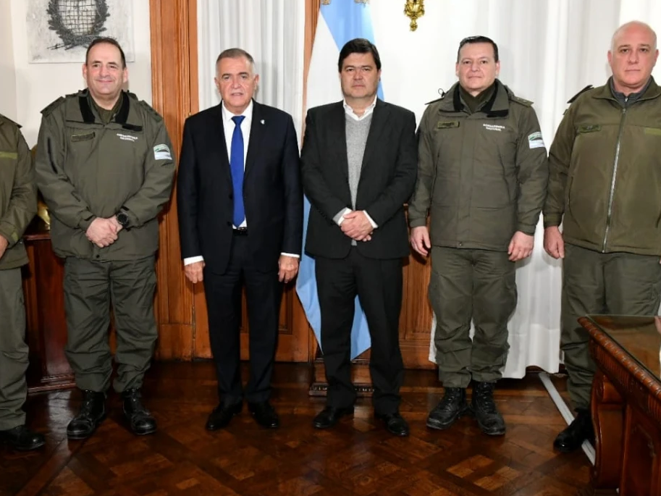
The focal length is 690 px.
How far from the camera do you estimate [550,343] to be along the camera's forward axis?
369cm

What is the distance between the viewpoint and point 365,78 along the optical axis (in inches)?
113

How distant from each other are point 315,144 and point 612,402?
1523 millimetres

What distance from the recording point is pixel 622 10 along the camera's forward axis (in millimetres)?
3350

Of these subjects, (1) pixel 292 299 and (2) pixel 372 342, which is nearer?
(2) pixel 372 342

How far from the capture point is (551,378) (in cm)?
372

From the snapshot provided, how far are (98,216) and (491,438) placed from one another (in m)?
1.91

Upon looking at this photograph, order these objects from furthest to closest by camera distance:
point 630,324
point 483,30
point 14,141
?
point 483,30, point 14,141, point 630,324

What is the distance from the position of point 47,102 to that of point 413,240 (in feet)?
6.90

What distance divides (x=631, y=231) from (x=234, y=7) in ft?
7.25

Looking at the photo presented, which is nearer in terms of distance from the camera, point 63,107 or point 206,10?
point 63,107

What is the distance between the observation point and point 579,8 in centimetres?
342

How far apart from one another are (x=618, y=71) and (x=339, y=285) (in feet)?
4.58

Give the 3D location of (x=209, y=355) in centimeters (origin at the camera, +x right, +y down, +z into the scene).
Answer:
(-69, 61, 393)

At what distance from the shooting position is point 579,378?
2938 millimetres

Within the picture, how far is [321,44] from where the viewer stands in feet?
11.3

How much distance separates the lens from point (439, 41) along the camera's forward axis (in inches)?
145

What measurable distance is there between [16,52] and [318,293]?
213 centimetres

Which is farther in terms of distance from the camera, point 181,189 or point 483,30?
point 483,30

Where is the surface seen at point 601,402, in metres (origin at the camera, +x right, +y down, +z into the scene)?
(0.88, 0.50, 2.30)

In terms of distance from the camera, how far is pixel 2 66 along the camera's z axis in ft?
11.5

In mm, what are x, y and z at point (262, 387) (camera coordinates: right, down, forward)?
(-306, 626, 3105)

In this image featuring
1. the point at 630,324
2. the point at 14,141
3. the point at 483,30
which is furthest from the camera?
the point at 483,30
